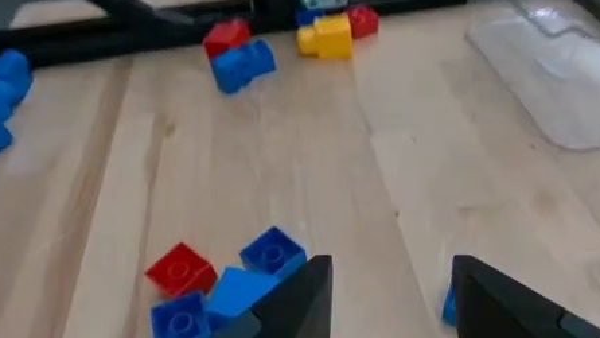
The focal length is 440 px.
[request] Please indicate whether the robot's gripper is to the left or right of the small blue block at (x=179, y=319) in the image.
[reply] right
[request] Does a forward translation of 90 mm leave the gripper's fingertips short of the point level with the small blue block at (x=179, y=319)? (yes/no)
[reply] yes
